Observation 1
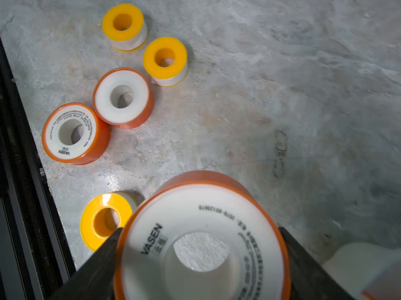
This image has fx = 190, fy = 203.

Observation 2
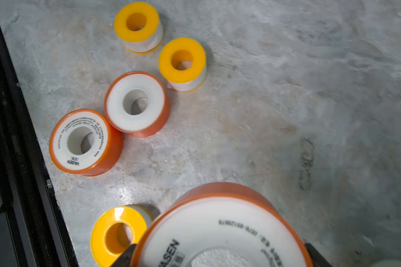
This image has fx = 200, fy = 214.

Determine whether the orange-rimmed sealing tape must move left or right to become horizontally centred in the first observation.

right

